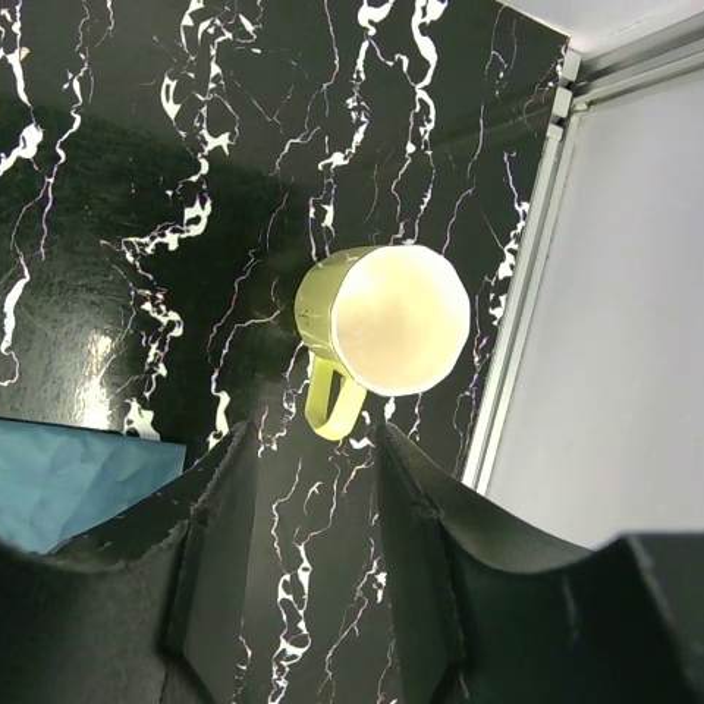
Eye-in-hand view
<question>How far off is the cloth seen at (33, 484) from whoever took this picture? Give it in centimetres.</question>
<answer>around 37.2 centimeters</answer>
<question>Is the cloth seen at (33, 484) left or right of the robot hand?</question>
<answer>left</answer>
